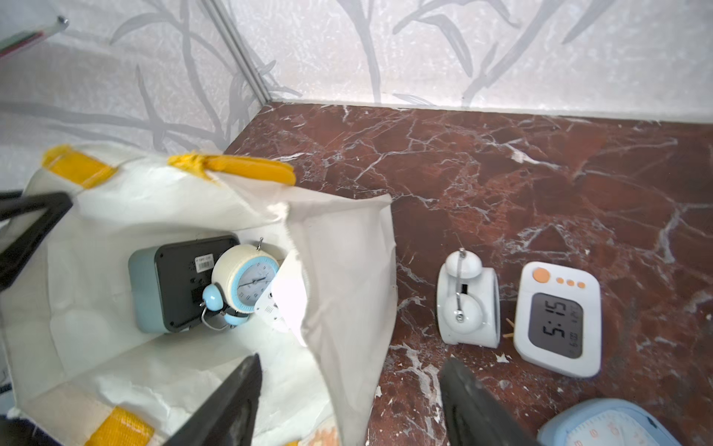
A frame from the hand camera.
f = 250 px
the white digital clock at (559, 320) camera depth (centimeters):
25.0
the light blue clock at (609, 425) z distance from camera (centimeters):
20.8
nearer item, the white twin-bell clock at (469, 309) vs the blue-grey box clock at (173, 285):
white twin-bell clock
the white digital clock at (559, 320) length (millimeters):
100
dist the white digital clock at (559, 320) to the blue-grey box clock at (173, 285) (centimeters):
42.1
